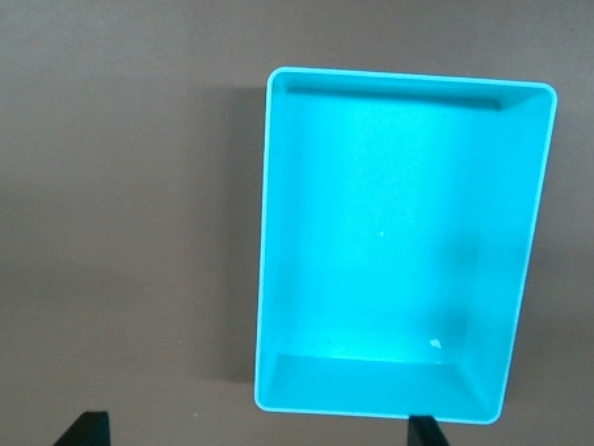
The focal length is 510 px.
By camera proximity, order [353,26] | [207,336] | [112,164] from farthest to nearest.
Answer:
1. [207,336]
2. [112,164]
3. [353,26]

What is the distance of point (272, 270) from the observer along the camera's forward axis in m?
0.51

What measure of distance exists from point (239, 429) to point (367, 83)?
1.399 ft

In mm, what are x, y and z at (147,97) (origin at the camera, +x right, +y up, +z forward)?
(-155, 129, 528)

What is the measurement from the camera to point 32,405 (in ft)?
2.00

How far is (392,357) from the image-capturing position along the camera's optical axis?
582 mm

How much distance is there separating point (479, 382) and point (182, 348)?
0.33 meters

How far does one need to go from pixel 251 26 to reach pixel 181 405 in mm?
436

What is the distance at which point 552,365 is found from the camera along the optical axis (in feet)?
1.90

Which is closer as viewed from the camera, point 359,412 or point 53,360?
point 359,412

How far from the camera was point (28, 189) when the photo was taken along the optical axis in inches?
21.72

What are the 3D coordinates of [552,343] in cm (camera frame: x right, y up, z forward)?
(29.3, -13.8, 57.4)

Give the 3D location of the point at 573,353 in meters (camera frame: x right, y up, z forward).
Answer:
(0.319, -0.151, 0.576)

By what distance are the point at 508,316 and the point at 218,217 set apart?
0.31m

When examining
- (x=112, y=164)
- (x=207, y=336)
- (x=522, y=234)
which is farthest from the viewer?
(x=207, y=336)

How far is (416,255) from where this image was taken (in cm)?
55.6

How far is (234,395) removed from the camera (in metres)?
0.60

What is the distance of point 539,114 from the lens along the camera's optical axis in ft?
1.44

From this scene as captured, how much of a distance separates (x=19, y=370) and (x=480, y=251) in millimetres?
554

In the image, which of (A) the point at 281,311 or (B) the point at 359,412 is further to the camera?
(A) the point at 281,311

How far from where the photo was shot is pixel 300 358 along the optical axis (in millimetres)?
580

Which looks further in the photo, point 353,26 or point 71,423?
point 71,423

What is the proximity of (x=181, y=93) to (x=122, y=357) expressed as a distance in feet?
1.02
